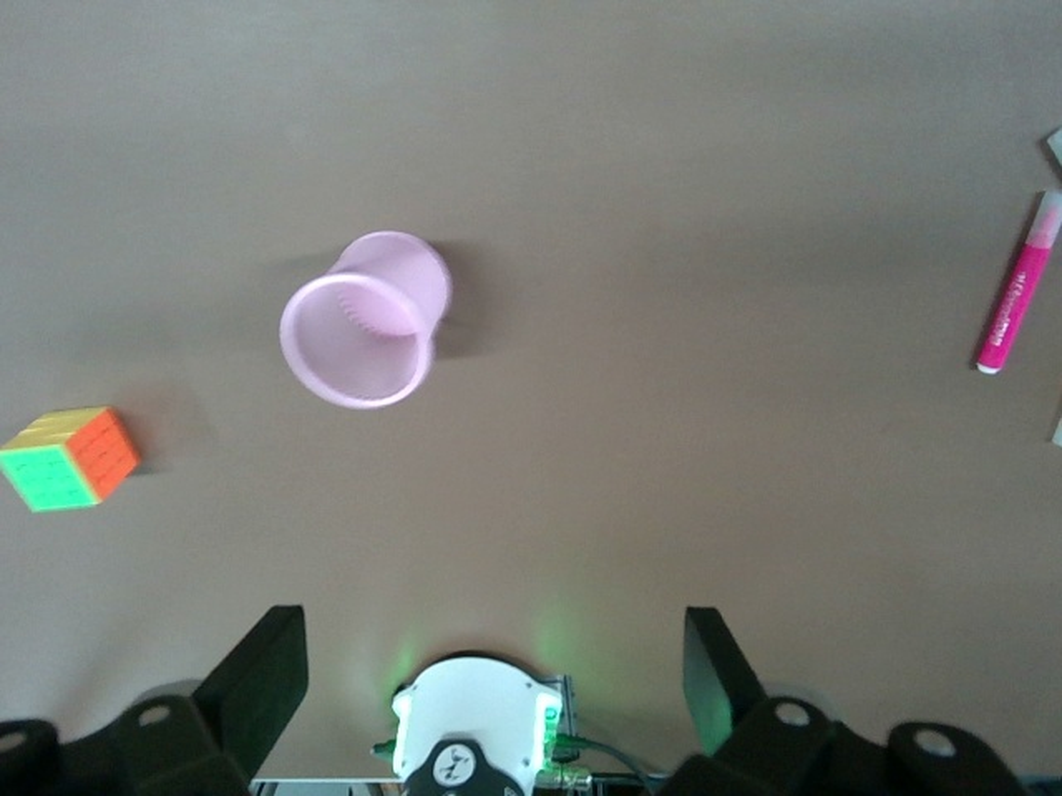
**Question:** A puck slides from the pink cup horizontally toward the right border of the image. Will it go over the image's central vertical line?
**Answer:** yes

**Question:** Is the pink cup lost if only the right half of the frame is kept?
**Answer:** yes

